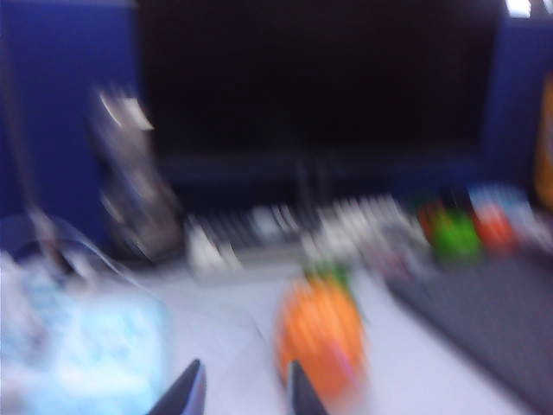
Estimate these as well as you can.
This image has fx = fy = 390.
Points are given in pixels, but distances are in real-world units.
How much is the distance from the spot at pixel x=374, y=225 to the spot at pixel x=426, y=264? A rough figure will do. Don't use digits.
thirteen centimetres
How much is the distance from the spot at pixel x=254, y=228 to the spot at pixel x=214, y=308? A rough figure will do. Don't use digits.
twenty-one centimetres
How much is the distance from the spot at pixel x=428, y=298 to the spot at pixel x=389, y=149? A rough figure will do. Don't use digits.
twenty-eight centimetres
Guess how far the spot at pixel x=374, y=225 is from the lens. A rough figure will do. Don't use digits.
eighty centimetres
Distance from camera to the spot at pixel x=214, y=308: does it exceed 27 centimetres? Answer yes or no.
yes
